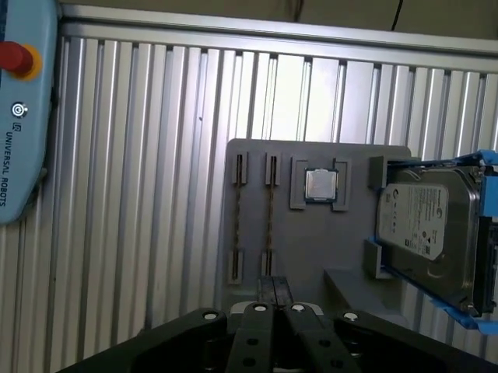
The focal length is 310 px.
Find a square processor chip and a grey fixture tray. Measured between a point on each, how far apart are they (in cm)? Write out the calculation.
Square processor chip: at (320, 184), depth ≈ 33.3 cm
Grey fixture tray: at (310, 256), depth ≈ 34.9 cm
Gap in the image plane ≈ 8.1 cm
Depth gap = 34.9 - 33.3 = 1.6 cm
Distance = √(gap in the image plane² + depth gap²) = √(8.1² + 1.6²) = 8.3 cm
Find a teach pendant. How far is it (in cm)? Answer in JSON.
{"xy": [22, 116], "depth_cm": 31.8}
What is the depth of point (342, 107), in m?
0.347
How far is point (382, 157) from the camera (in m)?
0.309
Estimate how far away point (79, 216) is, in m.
0.359
